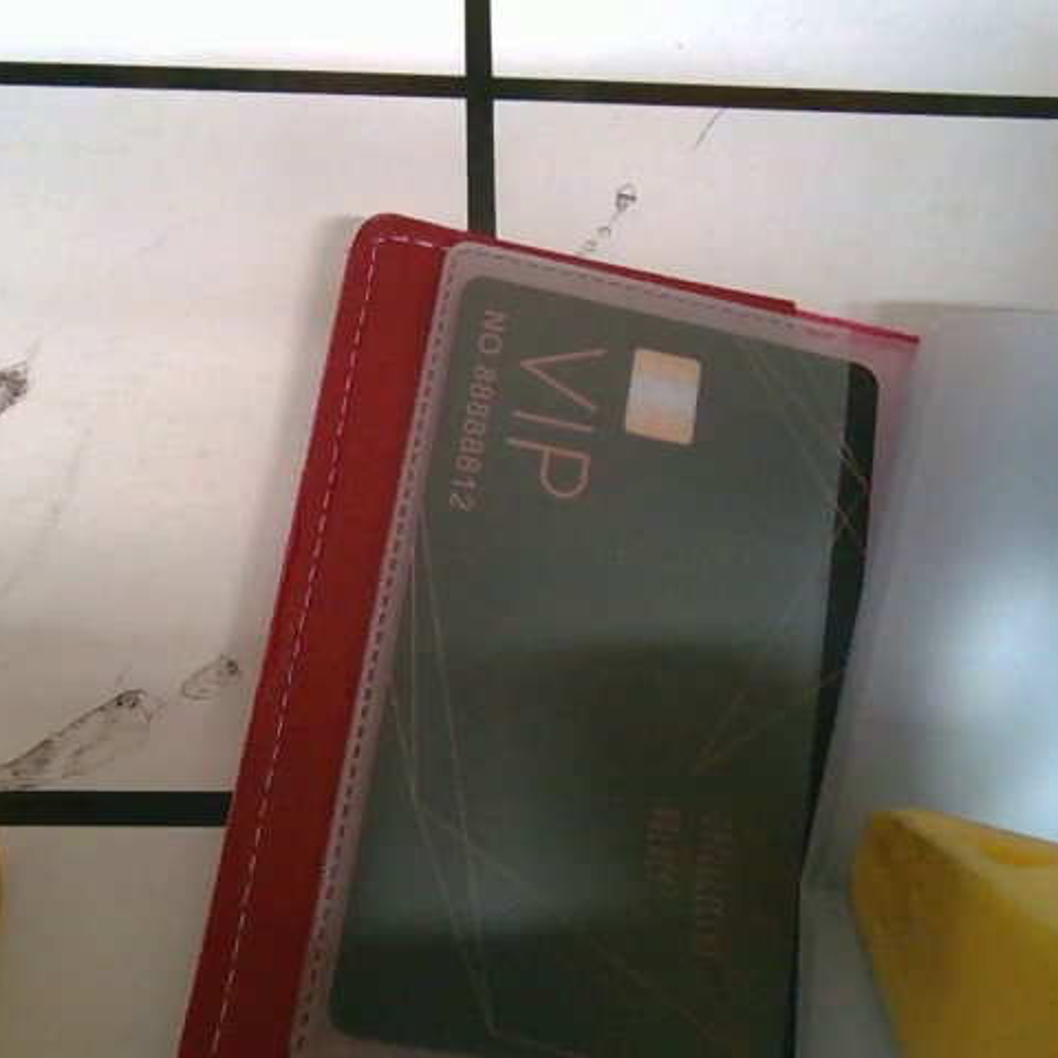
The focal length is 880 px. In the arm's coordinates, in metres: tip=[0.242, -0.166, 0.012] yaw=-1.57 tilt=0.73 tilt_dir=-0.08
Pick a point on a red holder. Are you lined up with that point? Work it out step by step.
Red holder: at (309, 662)
Where the gripper would land if lowered vertically: (423, 851)
Error right in the picture ≈ -0.013 m
Error up in the picture ≈ 0.020 m
Picture right, in the arm's axes = (cos(yaw), sin(yaw)) = (cos(-1.57), sin(-1.57)) = (0.001, -1.000)
Picture up, in the arm's axes = (-sin(yaw), cos(yaw)) = (1.000, 0.001)
Move = error right × picture right + error up × picture up = -0.013 × (0.001, -1.000) + 0.020 × (1.000, 0.001) = (0.020, 0.013) m
Goal = tip + move = (0.242, -0.166) + (0.020, 0.013) = (0.262, -0.153) m
Length of the move = √(0.020² + 0.013²) = 0.024 m
Lined up (within 0.02 m)? 0.024 ≥ 0.02, so no
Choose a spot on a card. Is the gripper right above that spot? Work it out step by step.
Card: at (613, 706)
Where the gripper would land if lowered vertically: (423, 851)
Error right in the picture ≈ 0.021 m
Error up in the picture ≈ 0.015 m
Picture right, in the arm's axes = (cos(yaw), sin(yaw)) = (cos(-1.57), sin(-1.57)) = (0.001, -1.000)
Picture up, in the arm's axes = (-sin(yaw), cos(yaw)) = (1.000, 0.001)
Move = error right × picture right + error up × picture up = 0.021 × (0.001, -1.000) + 0.015 × (1.000, 0.001) = (0.015, -0.021) m
Goal = tip + move = (0.242, -0.166) + (0.015, -0.021) = (0.257, -0.187) m
Length of the move = √(0.015² + (-0.021)²) = 0.026 m
Lined up (within 0.02 m)? 0.026 ≥ 0.02, so no
